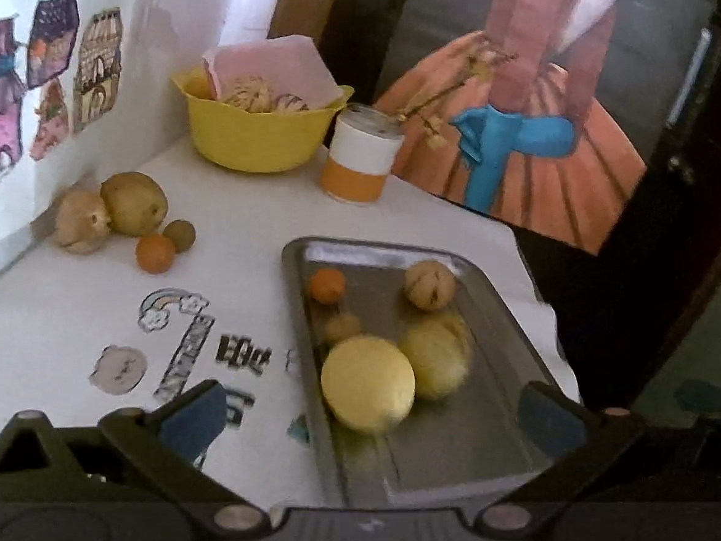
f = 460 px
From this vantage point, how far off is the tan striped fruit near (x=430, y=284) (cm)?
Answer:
39 centimetres from the camera.
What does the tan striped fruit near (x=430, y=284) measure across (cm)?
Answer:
It's about 5 centimetres across.
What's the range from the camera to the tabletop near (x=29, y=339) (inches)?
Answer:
That's 9 inches.
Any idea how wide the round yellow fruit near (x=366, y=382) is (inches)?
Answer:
Something like 2 inches.
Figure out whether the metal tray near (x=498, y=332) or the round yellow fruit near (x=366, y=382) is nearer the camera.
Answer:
The round yellow fruit is nearer.
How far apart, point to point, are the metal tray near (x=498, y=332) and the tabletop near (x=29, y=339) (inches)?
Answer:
Close to 15 inches.
